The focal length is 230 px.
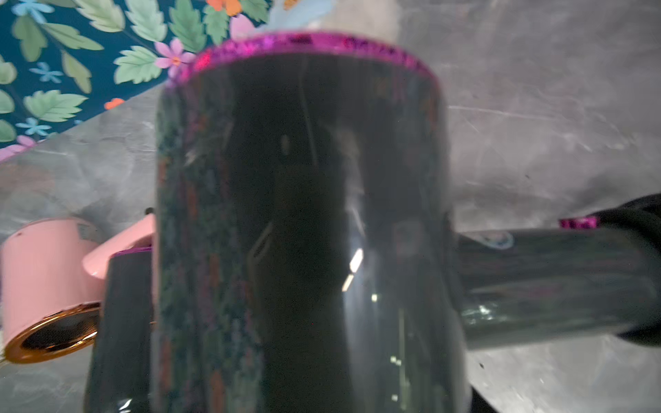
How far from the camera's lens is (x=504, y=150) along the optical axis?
0.249 m

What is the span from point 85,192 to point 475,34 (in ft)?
1.874

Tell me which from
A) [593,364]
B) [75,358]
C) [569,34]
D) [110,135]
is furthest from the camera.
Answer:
[110,135]

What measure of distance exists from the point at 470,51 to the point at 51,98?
2.044ft

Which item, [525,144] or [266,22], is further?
[266,22]

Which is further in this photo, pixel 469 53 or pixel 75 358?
pixel 469 53

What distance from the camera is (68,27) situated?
12.26 inches

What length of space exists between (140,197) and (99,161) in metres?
0.109

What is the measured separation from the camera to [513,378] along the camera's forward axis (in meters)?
0.180

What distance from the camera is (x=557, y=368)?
0.584 ft

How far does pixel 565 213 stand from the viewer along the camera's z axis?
0.712ft

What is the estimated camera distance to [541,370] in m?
0.179

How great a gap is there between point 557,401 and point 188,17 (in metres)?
0.586

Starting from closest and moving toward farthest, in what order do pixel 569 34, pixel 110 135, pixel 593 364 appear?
pixel 593 364 < pixel 569 34 < pixel 110 135

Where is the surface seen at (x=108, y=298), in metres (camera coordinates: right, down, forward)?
(-0.163, 0.066, 0.179)

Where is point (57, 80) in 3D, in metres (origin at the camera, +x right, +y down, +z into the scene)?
(-0.394, -0.180, 0.346)

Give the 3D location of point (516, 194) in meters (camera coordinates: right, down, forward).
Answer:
(0.197, -0.013, 0.230)

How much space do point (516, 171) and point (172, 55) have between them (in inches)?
20.21

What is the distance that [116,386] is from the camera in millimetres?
161

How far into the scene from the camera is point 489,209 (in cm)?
22.9

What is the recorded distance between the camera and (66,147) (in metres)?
0.355

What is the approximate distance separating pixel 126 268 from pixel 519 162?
379 millimetres

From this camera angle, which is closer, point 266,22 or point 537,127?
point 537,127
